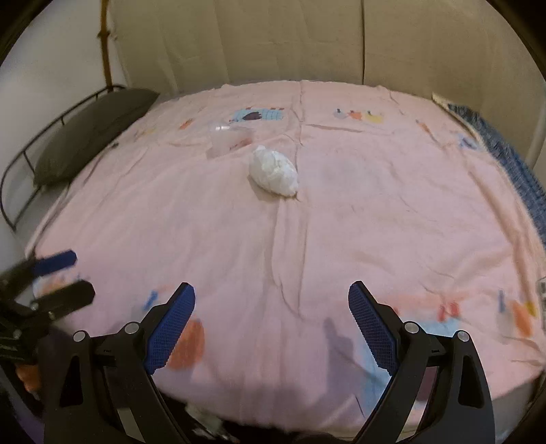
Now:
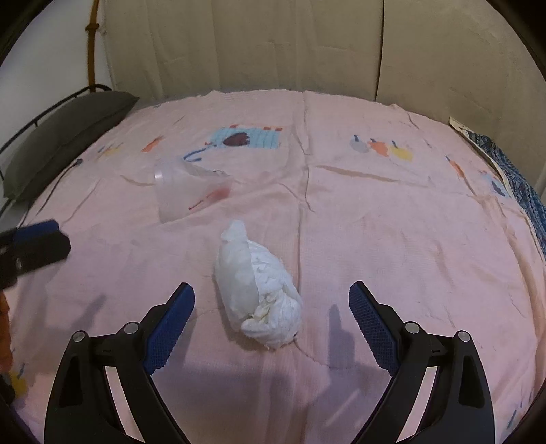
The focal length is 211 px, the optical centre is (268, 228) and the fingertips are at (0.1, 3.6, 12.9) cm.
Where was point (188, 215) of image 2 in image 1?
[228, 153]
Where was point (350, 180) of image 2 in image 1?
[328, 131]
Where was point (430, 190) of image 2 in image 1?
[391, 137]
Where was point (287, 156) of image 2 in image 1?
[288, 122]
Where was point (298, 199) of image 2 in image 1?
[295, 141]
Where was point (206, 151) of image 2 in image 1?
[231, 124]
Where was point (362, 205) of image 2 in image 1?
[336, 144]
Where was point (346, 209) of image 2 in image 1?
[324, 144]
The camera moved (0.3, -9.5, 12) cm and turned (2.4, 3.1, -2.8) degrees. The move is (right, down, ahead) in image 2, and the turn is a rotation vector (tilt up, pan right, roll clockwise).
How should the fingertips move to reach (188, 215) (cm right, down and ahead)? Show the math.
Same point in image 1: (228, 153)
Lens distortion: too large to triangulate
Estimated depth: about 19.6 cm
Right of the camera: about -7.8 cm
Down from the camera: about -1.3 cm
Offset = (right, down, depth) - fingertips = (-7.8, -1.3, 19.6) - (0.1, 3.6, 12.9) = (-7.9, -4.9, 6.7) cm
If I closed now, would that point be between the fingertips? no
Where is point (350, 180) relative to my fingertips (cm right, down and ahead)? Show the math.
Same point in image 1: (328, 131)
Lens distortion: too large to triangulate
Estimated depth: about 22.4 cm
Right of the camera: about 9.3 cm
Down from the camera: about -5.5 cm
Offset = (right, down, depth) - fingertips = (9.3, -5.5, 22.4) - (0.1, 3.6, 12.9) = (9.2, -9.1, 9.5) cm
If I closed now, would that point be between the fingertips? no
